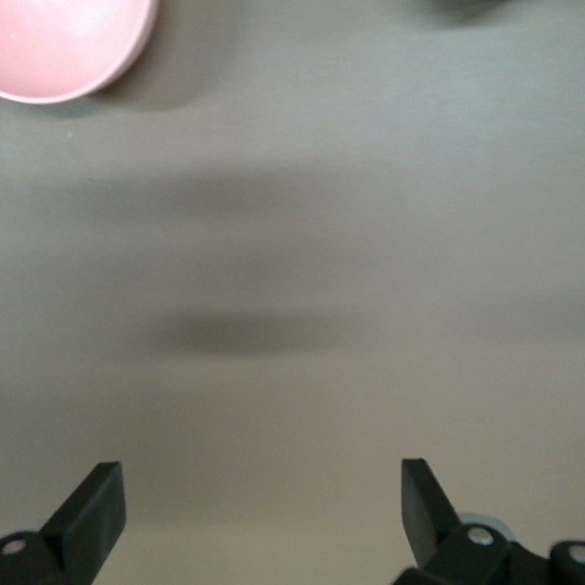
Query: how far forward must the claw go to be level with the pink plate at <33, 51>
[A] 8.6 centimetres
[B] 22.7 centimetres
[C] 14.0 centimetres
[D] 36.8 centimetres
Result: [C] 14.0 centimetres
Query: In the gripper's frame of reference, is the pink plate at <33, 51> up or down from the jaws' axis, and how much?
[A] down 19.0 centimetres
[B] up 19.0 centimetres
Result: [B] up 19.0 centimetres
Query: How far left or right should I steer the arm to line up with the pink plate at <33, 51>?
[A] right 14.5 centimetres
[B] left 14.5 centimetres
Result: [B] left 14.5 centimetres
